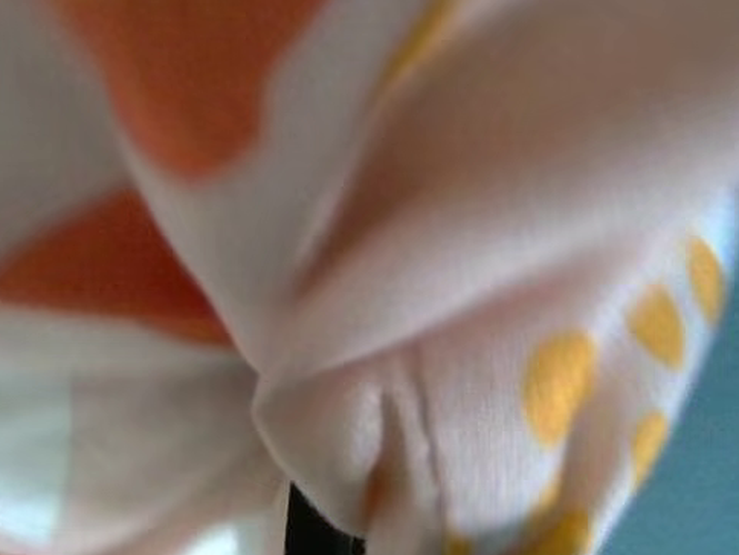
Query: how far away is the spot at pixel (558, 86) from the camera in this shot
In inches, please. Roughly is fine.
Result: ~3in
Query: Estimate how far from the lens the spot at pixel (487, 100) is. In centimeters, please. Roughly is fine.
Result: ~8cm
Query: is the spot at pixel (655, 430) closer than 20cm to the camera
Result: yes
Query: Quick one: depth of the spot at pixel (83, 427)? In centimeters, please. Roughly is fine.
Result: ~10cm
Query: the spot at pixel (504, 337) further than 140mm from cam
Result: no
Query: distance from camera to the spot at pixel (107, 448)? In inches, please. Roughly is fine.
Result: ~4in
